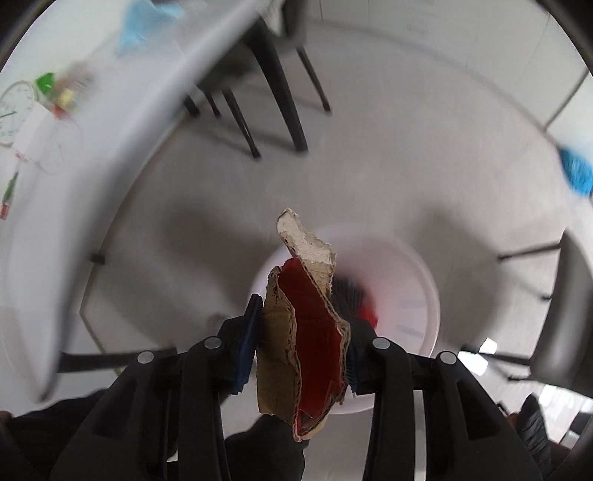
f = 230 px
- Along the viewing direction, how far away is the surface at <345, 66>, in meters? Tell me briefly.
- Roughly 1.028 m from the viewpoint.
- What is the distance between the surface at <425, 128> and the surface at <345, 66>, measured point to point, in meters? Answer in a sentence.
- It comes to 0.615 m.
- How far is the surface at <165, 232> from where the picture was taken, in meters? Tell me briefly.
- 0.949 m from the camera.
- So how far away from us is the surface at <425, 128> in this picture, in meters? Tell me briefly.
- 0.873 m or so.
